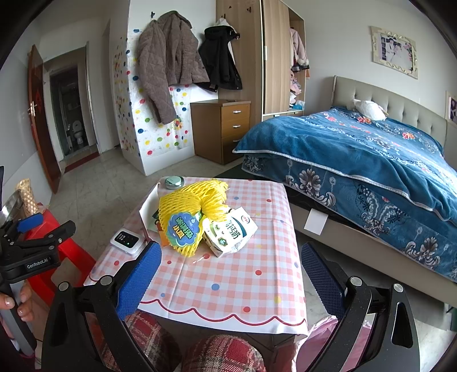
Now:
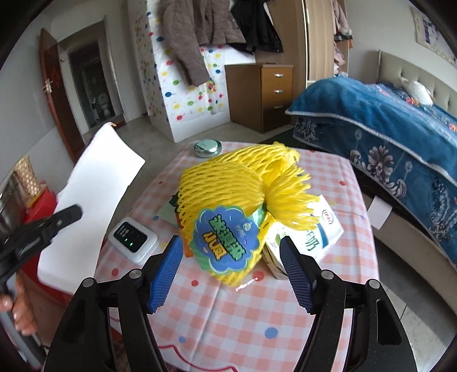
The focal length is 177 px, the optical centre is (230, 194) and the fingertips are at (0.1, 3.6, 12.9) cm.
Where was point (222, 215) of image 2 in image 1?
[181, 216]
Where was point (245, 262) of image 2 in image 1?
[194, 239]
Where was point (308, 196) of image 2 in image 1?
[219, 204]
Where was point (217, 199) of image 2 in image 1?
[179, 209]
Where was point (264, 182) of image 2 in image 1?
[201, 200]
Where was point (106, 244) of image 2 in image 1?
[107, 247]
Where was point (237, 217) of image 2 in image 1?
[188, 217]
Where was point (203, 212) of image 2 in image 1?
[172, 216]
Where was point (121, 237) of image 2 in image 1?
[120, 240]
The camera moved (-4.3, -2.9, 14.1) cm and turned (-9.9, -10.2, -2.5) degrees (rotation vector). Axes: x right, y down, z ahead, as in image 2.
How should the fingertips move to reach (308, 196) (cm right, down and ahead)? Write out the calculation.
In image 1: (219, 204)
Lens distortion: too large to triangulate
Depth by eye ≈ 14.0 cm
Right of the camera ≈ 6.6 cm
Down from the camera ≈ 0.1 cm
From the fingertips = (right, down, depth) - fingertips = (6.6, 0.1, 14.0) - (0.1, 3.6, 12.9) = (6.5, -3.5, 1.1) cm
Between the fingers? no
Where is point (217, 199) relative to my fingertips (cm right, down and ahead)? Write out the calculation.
In image 1: (179, 209)
Lens distortion: too large to triangulate
Depth by eye ≈ 16.5 cm
Right of the camera = (x - centre x) · depth / focal length = (217 - 230) · 16.5 / 177 = -1.2 cm
Down from the camera = (y - centre y) · depth / focal length = (199 - 194) · 16.5 / 177 = 0.5 cm
From the fingertips = (right, down, depth) - fingertips = (-1.2, 0.5, 16.5) - (0.1, 3.6, 12.9) = (-1.3, -3.1, 3.6) cm
Between the fingers? no
